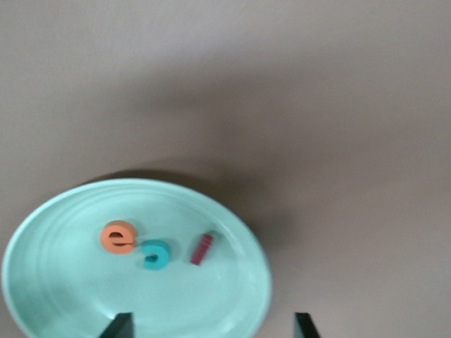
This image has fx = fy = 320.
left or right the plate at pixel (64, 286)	Left.
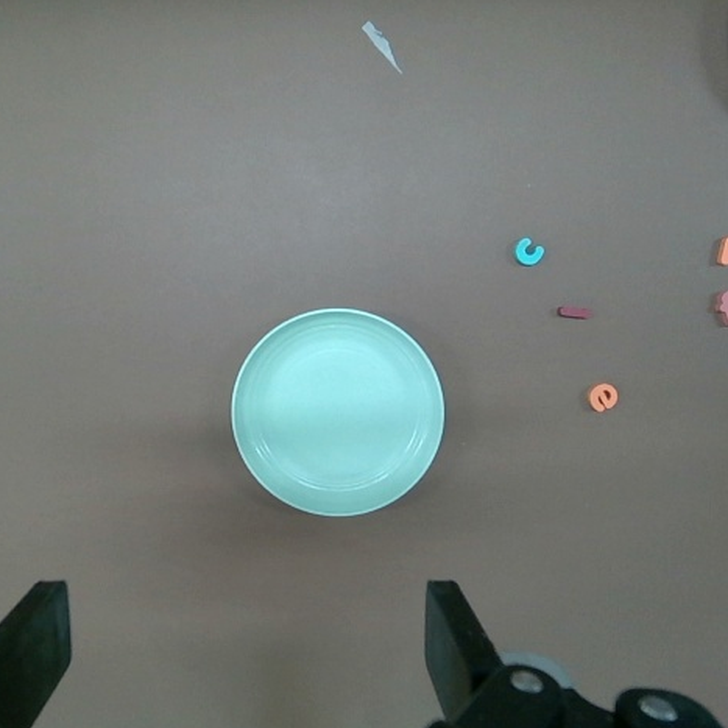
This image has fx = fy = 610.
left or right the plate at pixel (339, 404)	Right.
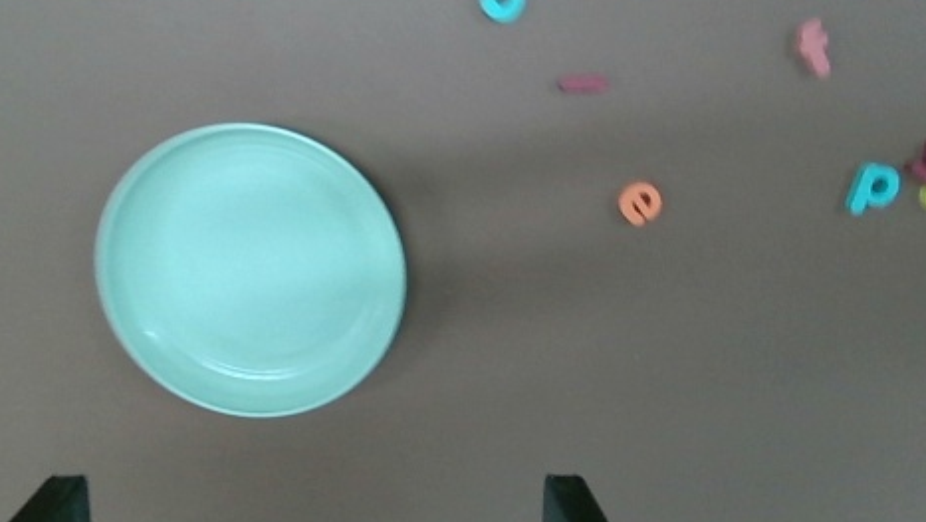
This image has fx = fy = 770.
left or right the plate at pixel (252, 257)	Left.
